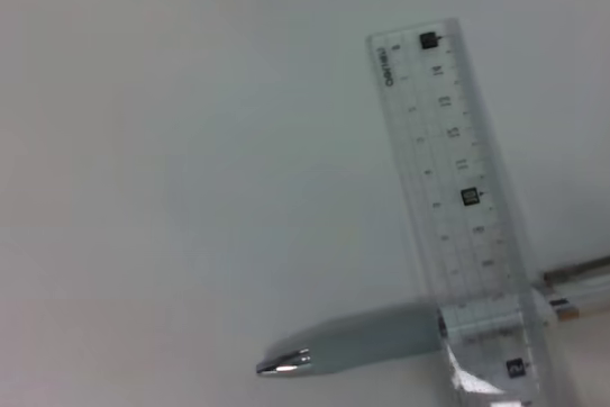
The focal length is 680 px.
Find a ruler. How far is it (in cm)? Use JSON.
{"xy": [465, 235], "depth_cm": 20.5}
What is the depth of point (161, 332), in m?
0.201
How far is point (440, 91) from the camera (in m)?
0.213
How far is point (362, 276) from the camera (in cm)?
20.7
